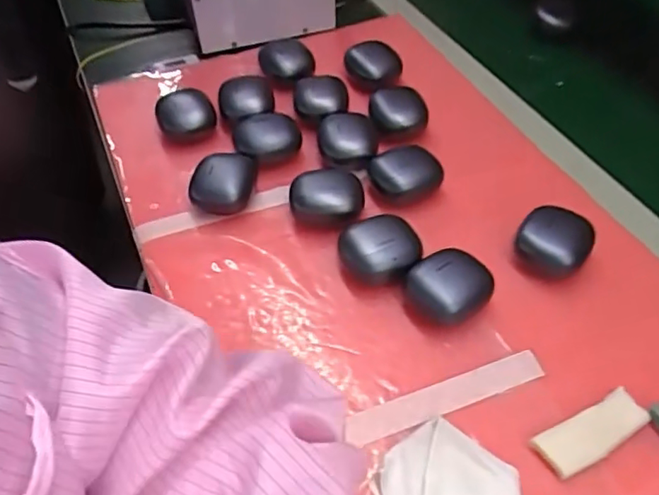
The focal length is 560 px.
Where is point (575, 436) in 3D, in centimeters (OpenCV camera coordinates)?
(14.2, 10.9, 32.4)

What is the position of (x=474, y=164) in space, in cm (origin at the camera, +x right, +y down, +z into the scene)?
(11.8, -6.7, 45.5)

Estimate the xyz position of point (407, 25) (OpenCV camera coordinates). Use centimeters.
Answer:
(8.7, -24.7, 62.3)

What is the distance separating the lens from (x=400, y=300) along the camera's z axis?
0.386 metres

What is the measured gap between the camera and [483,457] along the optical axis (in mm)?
317

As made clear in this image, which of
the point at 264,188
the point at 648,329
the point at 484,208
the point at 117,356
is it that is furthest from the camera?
the point at 264,188

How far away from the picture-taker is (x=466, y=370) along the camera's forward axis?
359 millimetres

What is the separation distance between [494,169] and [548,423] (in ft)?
0.677

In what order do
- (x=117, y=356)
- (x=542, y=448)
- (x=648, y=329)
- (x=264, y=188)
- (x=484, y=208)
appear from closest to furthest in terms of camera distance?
(x=117, y=356)
(x=542, y=448)
(x=648, y=329)
(x=484, y=208)
(x=264, y=188)

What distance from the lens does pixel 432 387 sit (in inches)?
13.84

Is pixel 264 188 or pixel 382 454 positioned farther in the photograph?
pixel 264 188

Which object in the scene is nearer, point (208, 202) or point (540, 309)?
point (540, 309)

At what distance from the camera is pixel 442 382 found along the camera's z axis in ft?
1.159

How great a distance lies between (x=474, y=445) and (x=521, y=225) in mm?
169

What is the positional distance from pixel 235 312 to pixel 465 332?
0.157 meters

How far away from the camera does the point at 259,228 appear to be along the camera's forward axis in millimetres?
444

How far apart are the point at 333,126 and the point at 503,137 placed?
0.464 ft

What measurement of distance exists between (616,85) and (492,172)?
1.172m

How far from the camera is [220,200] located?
1.433 feet

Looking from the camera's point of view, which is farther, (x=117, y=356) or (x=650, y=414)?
(x=650, y=414)

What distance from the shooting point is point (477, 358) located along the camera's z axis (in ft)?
1.192

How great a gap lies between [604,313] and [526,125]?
20.1cm

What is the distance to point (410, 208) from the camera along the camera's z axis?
0.447 metres
